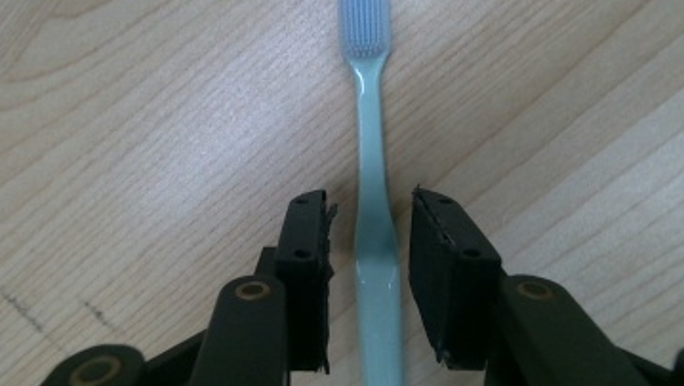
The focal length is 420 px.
Operator: From the camera, how far is the spot at (x=418, y=77), in centimeters?
Robot: About 10.8 centimetres from the camera.
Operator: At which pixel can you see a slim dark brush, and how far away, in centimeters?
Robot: This image doesn't seem to have a slim dark brush in it.
Operator: Find a pale blue toothbrush. Give the pixel, then the depth in centimeters.
Robot: (x=376, y=259), 9.8 centimetres
